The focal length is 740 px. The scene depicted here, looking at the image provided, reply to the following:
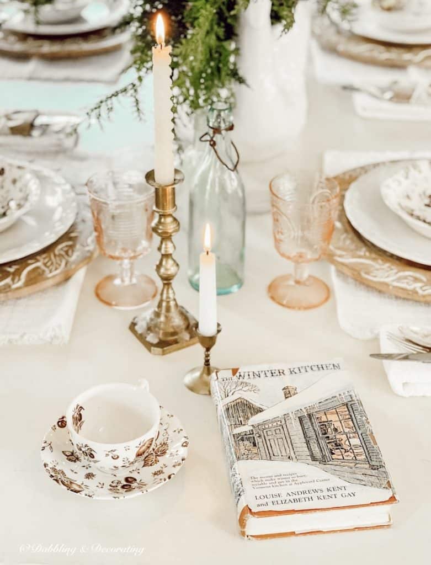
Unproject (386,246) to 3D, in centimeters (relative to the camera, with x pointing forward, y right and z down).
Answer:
(113, 26, -6)

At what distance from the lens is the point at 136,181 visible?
3.84 ft

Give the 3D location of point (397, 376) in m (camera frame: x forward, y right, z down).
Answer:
(0.96, 0.24, 0.12)

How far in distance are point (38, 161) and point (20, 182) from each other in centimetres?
21

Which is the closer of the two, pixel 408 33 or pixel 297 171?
pixel 297 171

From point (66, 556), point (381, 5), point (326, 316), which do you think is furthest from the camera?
point (381, 5)

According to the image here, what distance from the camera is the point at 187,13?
45.9 inches

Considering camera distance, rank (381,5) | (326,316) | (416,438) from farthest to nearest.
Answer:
(381,5) → (326,316) → (416,438)

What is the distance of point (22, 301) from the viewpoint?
108cm

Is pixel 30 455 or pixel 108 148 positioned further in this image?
pixel 108 148

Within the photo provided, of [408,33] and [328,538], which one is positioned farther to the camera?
[408,33]

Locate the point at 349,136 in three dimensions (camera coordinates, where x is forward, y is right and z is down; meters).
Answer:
(1.59, 0.29, -0.32)

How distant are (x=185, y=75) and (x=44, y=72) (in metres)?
0.76

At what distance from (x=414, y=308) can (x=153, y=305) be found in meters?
0.39

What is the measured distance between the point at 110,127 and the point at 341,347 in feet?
2.65

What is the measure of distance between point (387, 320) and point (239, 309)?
0.71 ft

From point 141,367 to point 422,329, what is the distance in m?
0.39

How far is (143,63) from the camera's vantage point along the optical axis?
1.21 m

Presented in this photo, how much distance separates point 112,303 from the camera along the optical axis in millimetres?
1111

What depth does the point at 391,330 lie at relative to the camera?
1.02m

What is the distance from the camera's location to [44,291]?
43.6 inches

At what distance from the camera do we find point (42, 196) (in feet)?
4.07

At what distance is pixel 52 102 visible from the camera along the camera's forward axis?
1692 mm
